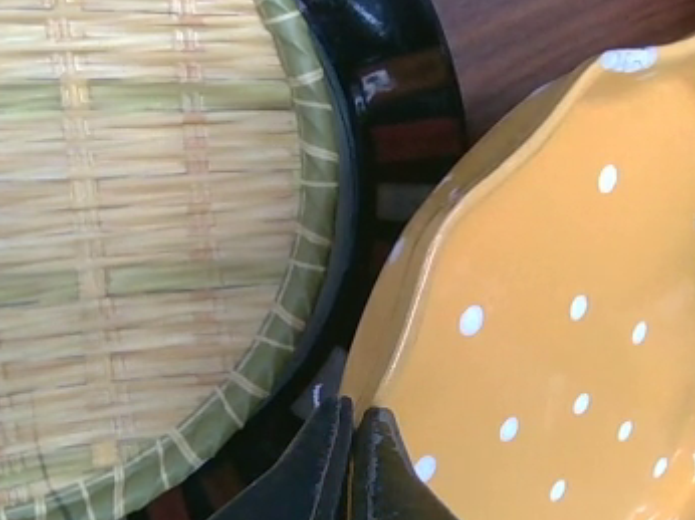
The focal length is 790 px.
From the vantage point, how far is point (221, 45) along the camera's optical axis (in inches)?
7.62

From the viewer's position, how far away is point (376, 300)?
155 millimetres

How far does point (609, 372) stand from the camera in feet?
0.713

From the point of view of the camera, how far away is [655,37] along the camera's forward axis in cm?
28.5

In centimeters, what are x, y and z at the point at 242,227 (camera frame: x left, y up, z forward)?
(2.7, 0.8, 20.6)

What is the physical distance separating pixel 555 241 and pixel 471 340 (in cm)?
3.3

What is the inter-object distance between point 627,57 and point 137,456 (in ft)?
0.510

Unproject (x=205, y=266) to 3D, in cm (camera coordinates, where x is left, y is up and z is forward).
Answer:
(3.6, -0.2, 20.6)

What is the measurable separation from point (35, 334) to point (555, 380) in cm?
13.3

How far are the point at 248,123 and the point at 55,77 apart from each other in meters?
0.045

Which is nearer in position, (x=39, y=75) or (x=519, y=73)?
(x=39, y=75)

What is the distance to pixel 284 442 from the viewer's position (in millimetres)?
239

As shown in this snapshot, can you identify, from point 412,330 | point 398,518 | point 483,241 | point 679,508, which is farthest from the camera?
point 679,508

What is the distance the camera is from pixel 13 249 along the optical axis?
192 millimetres

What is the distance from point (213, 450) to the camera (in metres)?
0.207

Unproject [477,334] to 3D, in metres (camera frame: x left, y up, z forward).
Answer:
(-0.031, -0.018, 0.184)

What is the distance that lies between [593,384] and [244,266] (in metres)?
0.102

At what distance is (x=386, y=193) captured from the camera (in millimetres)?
236

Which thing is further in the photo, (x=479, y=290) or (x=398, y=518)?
(x=479, y=290)

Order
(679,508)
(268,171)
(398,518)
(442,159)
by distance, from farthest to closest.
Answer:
1. (679,508)
2. (442,159)
3. (268,171)
4. (398,518)

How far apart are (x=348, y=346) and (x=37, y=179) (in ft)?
0.328

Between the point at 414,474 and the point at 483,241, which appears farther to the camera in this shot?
the point at 483,241

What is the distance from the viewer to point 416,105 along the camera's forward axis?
0.230m
